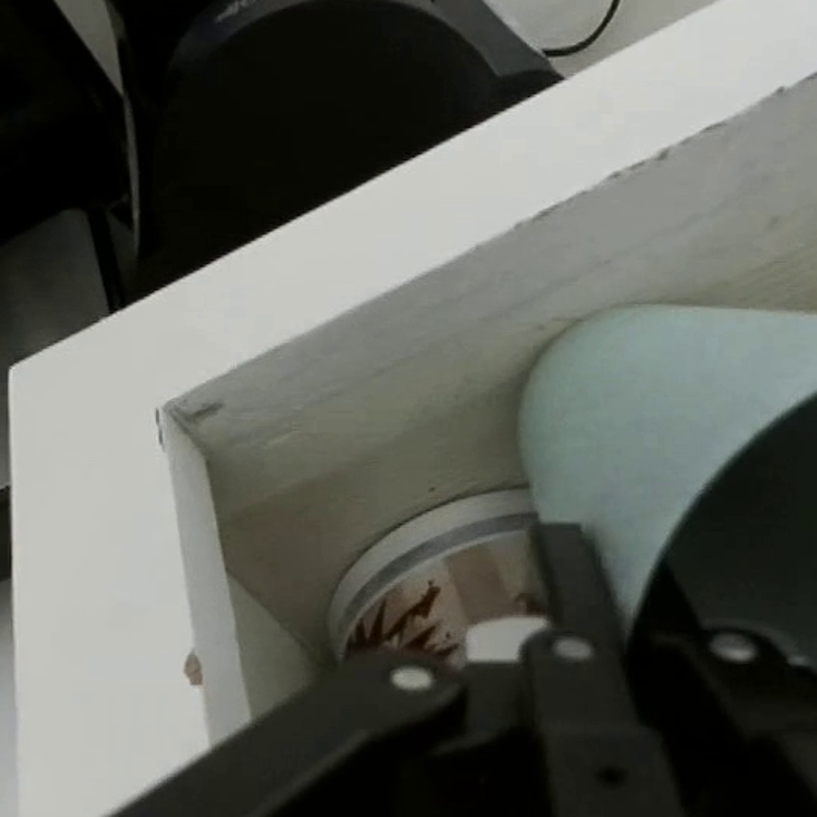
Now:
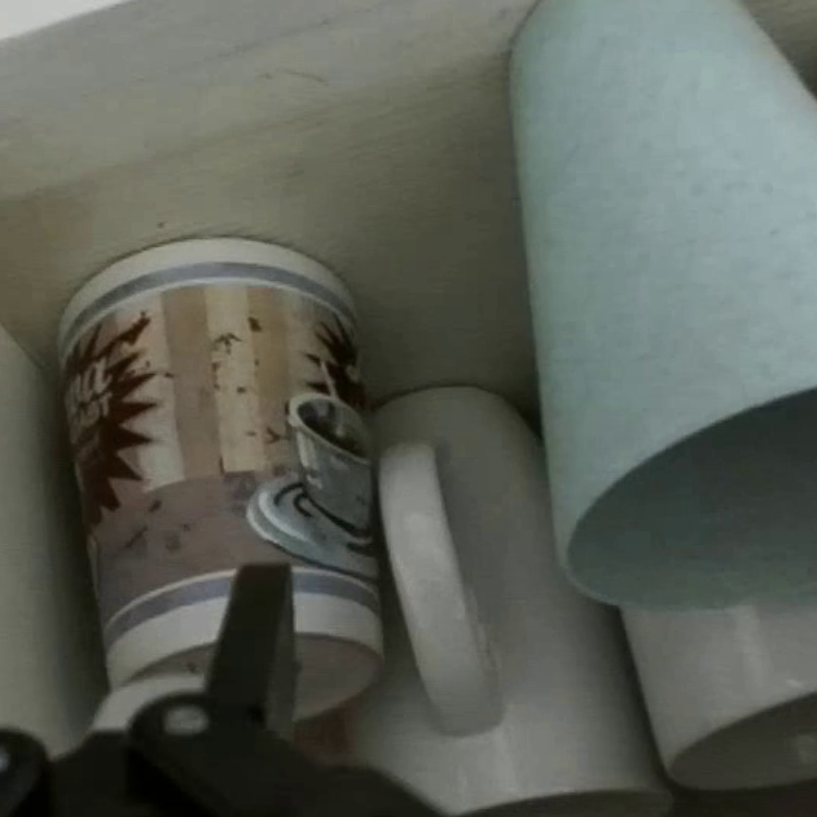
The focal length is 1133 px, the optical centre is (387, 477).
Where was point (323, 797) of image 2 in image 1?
on the gripper
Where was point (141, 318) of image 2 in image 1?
[429, 588]
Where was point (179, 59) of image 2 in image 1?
[456, 327]
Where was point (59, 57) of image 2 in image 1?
[340, 348]
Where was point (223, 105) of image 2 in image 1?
[496, 363]
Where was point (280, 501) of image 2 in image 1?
hidden
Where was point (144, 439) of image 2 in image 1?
hidden
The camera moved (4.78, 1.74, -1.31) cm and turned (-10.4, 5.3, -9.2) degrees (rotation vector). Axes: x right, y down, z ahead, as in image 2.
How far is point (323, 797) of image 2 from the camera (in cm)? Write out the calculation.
Match in image 1: it moves with the camera, so can't triangulate
Depth by eye ~ 9.5 cm
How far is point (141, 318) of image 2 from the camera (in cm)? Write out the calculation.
Match in image 1: (429, 588)
Lens distortion: small
With the camera's turn undone = (429, 588) rotated by (10.4, -5.3, 9.2) degrees = (323, 379)
Disparity in x = 323 - 141 = 182 px
Pixels from centre = 323 - 387 = -64 px
Depth = (focal length * move right - pixels from centre * move ahead) / disparity = (1133 * 4.78 - (-64) * (-1.31)) / 182 = (5415.74 - 83.84) / 182 = 5331.9 / 182 = 29.3 cm
